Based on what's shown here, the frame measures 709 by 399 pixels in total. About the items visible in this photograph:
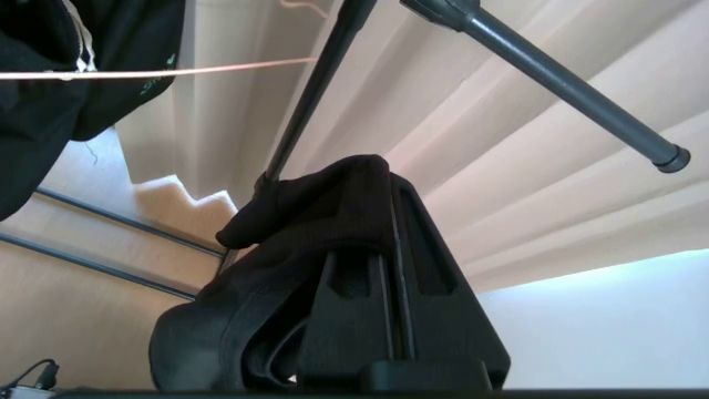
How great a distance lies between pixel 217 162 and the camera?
1073 millimetres

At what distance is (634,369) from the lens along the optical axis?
2.511 feet

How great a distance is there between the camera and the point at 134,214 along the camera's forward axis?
1.118 metres

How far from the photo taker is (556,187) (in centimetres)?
76.5

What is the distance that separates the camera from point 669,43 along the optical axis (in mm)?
453

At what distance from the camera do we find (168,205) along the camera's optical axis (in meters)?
1.171

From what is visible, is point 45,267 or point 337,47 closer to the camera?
point 337,47

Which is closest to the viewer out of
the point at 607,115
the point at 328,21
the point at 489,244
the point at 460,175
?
the point at 607,115

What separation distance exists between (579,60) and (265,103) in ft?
1.873

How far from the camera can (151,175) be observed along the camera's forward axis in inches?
45.78

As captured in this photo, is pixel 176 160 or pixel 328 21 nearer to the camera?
pixel 328 21

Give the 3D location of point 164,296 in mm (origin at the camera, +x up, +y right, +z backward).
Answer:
(-297, -569, -1077)

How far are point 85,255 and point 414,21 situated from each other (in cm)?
108.7

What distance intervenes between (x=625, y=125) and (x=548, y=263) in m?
0.881

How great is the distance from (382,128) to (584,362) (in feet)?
2.439

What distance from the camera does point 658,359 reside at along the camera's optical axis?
736 millimetres

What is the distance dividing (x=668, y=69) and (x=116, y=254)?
1315 millimetres

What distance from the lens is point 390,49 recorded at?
1.888 ft

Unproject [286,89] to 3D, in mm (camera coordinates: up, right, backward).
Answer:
(215, -131, -709)

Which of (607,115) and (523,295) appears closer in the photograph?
(607,115)

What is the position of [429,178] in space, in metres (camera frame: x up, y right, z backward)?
(0.046, 0.182, -0.861)

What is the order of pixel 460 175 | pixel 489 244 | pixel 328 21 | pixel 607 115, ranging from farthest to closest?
pixel 489 244 → pixel 460 175 → pixel 328 21 → pixel 607 115

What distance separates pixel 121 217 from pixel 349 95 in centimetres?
84.8
